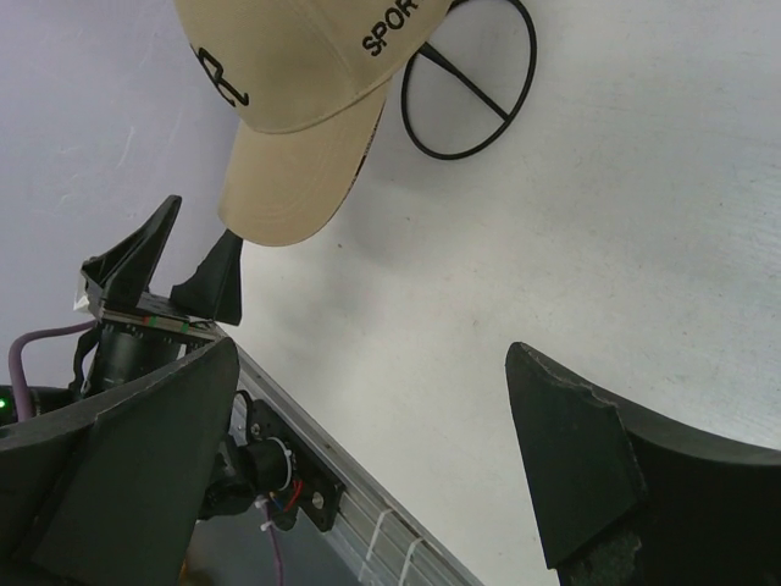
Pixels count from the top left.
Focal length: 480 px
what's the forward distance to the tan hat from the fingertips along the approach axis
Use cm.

18.0 cm.

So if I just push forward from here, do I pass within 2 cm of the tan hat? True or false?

False.

